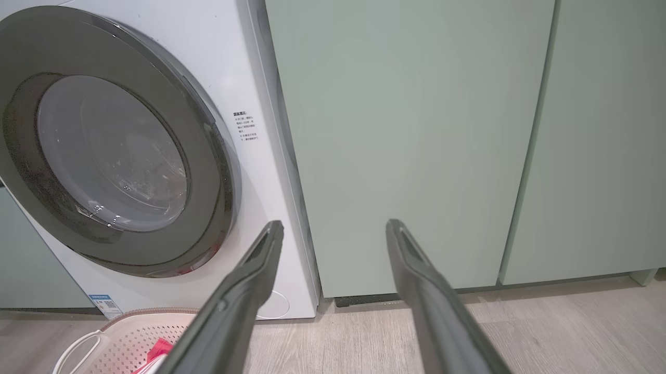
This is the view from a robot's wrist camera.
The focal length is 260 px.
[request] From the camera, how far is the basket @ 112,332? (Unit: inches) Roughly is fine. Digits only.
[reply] 22
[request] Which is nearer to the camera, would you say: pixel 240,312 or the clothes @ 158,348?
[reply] pixel 240,312
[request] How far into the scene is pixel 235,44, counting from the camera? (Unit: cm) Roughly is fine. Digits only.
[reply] 37
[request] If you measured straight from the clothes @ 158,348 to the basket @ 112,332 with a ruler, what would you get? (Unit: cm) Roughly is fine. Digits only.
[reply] 11
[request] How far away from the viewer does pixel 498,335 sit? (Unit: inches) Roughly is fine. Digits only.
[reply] 23
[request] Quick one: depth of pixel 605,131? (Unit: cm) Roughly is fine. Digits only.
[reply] 43
